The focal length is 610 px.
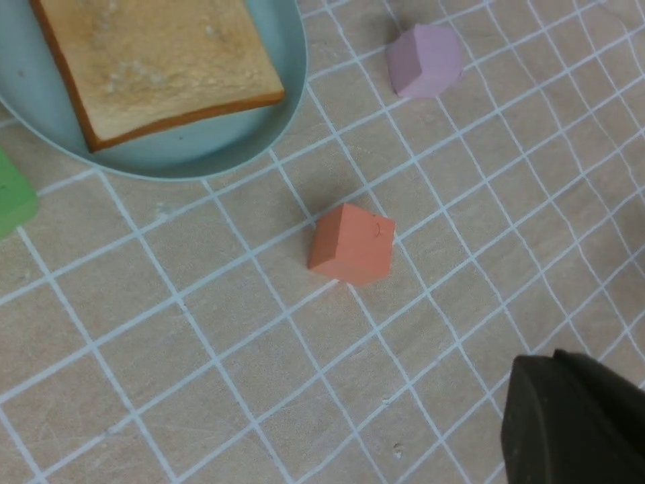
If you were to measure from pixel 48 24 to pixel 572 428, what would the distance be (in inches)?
12.48

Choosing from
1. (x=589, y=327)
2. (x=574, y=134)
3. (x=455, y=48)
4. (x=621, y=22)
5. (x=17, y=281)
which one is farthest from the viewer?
(x=621, y=22)

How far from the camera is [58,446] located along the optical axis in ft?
0.92

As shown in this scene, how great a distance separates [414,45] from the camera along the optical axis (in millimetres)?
407

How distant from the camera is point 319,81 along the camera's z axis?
403mm

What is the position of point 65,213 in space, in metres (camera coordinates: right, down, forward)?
(-0.131, -0.015, 0.309)

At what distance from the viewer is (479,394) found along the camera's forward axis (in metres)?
0.40

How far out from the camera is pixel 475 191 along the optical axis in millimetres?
442

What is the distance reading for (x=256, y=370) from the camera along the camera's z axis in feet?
1.09

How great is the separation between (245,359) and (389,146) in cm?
17.8

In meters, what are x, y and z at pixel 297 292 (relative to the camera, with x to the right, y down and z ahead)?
(-0.015, 0.030, 0.356)

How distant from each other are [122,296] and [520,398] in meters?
0.25

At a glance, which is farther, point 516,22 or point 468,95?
point 516,22

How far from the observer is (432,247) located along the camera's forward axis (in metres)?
0.41

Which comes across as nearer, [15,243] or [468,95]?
[15,243]

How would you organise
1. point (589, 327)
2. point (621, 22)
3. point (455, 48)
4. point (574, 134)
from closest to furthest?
point (455, 48) < point (589, 327) < point (574, 134) < point (621, 22)

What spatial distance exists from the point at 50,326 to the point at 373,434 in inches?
7.41

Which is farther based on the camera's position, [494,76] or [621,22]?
[621,22]

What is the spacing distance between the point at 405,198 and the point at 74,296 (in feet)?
0.71

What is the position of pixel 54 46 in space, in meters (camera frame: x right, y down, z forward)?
(-0.139, -0.101, 0.315)

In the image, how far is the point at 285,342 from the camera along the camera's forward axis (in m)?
0.34

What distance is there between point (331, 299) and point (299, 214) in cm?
5.5

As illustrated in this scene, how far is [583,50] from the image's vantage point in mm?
541
